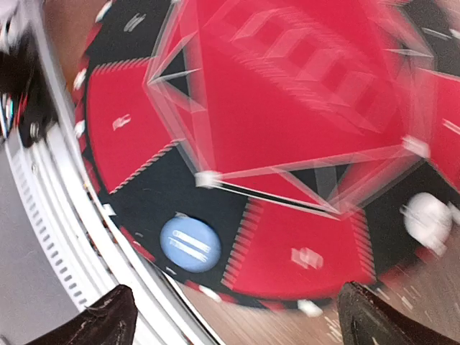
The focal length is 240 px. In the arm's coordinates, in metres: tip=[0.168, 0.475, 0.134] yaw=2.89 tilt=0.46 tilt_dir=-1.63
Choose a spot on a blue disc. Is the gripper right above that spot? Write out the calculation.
Blue disc: at (190, 244)
Where the gripper would land: (248, 237)
Gap right in the image ≈ -0.053 m
Gap up in the image ≈ -0.007 m
Image right, in the arm's axes = (cos(yaw), sin(yaw)) = (cos(2.89), sin(2.89)) = (-0.969, 0.249)
Image up, in the arm's axes = (-sin(yaw), cos(yaw)) = (-0.249, -0.969)
Move = gap right × image right + gap up × image up = -0.053 × (-0.969, 0.249) + (-0.007) × (-0.249, -0.969) = (0.053, -0.006) m
Goal = tip + move = (0.168, 0.475) + (0.053, -0.006) = (0.221, 0.469) m
Distance to move = √(0.053² + (-0.006)²) = 0.053 m
Lined up (within 0.02 m)? 0.053 ≥ 0.02, so no
